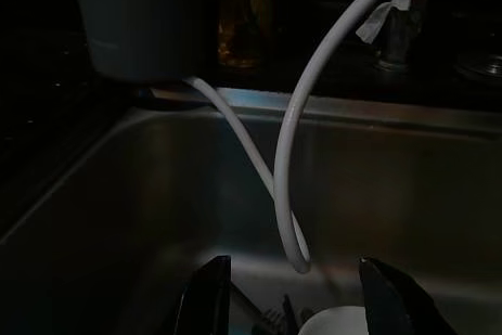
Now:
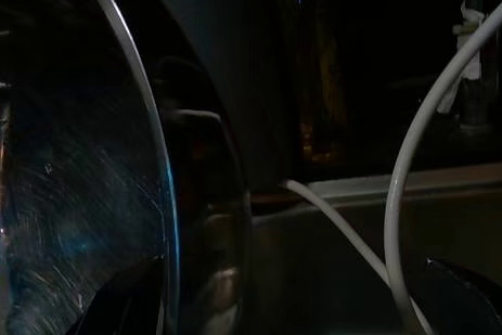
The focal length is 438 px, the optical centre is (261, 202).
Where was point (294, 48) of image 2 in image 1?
out of view
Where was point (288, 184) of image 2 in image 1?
[195, 82]
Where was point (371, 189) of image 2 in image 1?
[280, 106]
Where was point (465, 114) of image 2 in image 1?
[387, 49]
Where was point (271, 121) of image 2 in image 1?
[187, 6]
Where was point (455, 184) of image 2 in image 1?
[361, 117]
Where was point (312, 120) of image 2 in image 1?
[233, 19]
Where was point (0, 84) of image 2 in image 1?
out of view
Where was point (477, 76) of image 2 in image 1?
[406, 8]
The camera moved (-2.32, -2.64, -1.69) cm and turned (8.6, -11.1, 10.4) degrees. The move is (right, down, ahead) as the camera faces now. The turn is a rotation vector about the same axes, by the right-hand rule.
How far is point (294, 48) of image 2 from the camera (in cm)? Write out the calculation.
Same point in image 1: out of view, so can't triangulate
Estimated depth ≈ 43.2 cm
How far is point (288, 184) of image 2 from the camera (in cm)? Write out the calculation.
Same point in image 1: (195, 82)
Lens distortion: small
With the camera's turn undone = (195, 82) rotated by (-8.6, 11.1, -10.4) degrees = (267, 157)
Parallax in y = 157 − 184 = -27 px
Pixels from centre = 157 − 202 = -45 px
Depth = (focal length × move down − pixels from centre × move ahead) / parallax = (438 × (-2.64) − (-45) × (-1.69)) / (-27) = (-1156.32 − 76.05) / (-27) = -1232.37 / (-27) = 45.6 cm
